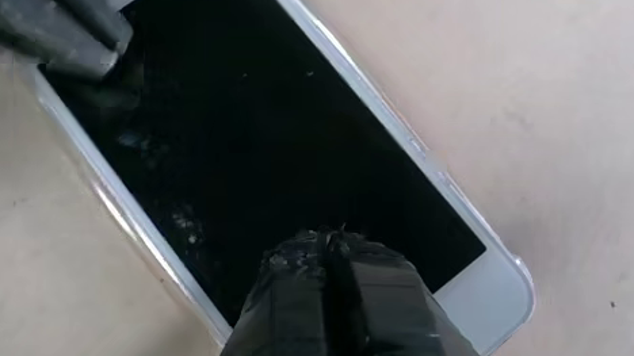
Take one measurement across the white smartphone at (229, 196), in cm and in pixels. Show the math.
True size ≈ 6.1 cm
Edges: (154, 260), (368, 81)
Apparent size = sqrt((368 - 154)^2 + (260 - 81)^2) = 279 px
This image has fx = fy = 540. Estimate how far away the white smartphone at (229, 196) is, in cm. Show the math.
Depth = focal length * true size / apparent size = 540 * 6.1 / 279 = 11.8 cm
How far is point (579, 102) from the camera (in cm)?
12.6
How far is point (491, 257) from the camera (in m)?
0.112
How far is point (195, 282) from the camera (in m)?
0.106
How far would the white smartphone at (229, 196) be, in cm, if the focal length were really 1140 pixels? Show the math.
Depth = focal length * true size / apparent size = 1140 * 6.1 / 279 = 24.9 cm
